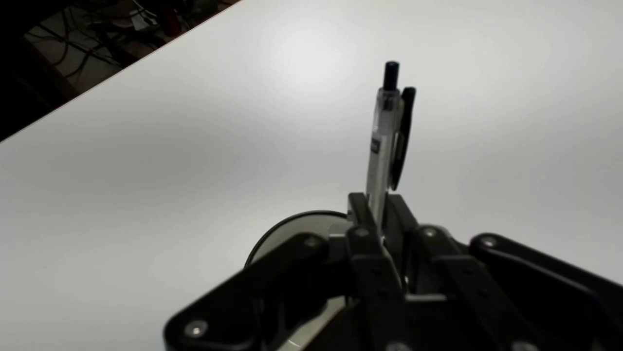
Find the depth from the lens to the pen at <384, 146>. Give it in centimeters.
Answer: It's roughly 15.8 centimeters from the lens.
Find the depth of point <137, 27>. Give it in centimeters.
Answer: It's roughly 127.2 centimeters from the lens.
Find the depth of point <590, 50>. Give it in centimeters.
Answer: It's roughly 39.7 centimeters from the lens.
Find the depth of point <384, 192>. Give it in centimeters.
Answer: It's roughly 16.7 centimeters from the lens.
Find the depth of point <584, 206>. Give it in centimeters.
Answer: It's roughly 32.7 centimeters from the lens.
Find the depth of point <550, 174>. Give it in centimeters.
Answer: It's roughly 33.8 centimeters from the lens.
